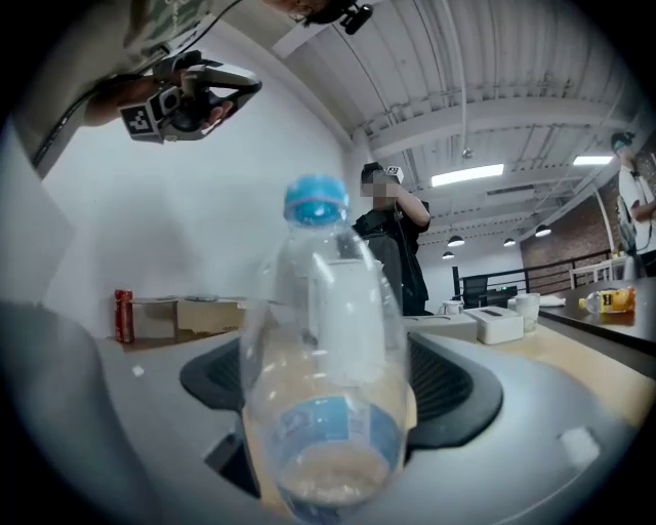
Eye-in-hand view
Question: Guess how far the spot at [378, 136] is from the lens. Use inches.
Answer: 69.2in

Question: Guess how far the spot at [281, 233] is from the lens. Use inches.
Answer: 31.8in

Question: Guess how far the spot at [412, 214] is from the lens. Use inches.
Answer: 26.3in

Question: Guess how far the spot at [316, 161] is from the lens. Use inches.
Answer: 45.5in

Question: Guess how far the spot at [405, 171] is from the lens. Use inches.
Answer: 99.9in

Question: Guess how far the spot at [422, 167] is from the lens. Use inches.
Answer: 93.6in

